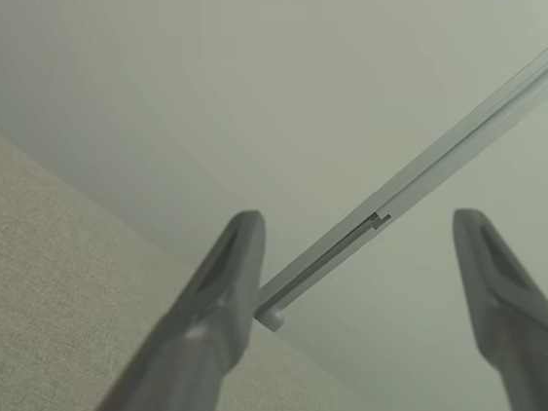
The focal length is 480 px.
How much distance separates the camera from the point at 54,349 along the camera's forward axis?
0.308m

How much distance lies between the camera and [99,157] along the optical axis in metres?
0.725

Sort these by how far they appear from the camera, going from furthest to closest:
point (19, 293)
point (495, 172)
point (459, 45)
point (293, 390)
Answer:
1. point (495, 172)
2. point (459, 45)
3. point (293, 390)
4. point (19, 293)

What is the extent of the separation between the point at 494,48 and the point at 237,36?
0.376 meters

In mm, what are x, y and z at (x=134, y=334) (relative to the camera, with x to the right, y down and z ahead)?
(-96, 91, 365)

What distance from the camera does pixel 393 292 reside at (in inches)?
33.92

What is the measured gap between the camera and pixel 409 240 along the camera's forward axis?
0.816 metres

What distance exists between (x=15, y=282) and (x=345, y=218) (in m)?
0.538

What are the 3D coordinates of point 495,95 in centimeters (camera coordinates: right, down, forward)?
(34.5, -17.2, 69.4)

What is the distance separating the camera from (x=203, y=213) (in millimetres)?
771

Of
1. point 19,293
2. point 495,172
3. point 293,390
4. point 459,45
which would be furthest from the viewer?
point 495,172

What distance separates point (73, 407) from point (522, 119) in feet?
2.287

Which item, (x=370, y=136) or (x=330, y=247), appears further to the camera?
(x=330, y=247)

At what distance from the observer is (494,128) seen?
0.716 m

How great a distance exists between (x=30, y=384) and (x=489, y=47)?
0.675 meters

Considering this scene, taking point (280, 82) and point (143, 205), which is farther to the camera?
point (143, 205)

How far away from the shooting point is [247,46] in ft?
2.173

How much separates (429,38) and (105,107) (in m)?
0.462

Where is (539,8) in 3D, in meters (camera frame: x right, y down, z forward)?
(0.389, -0.294, 0.636)

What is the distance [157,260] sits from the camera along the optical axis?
468mm

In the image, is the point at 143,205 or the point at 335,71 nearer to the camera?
the point at 335,71

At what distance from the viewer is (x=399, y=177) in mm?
757

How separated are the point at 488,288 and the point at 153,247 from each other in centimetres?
43.2
